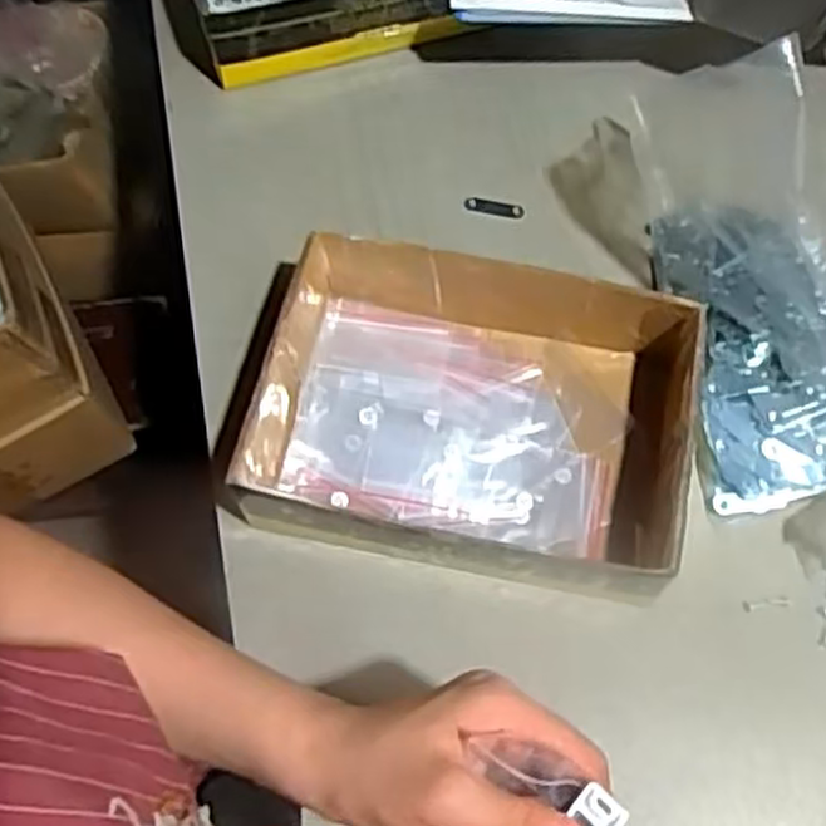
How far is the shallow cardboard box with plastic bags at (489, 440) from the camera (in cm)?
56.9
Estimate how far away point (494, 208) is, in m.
0.678
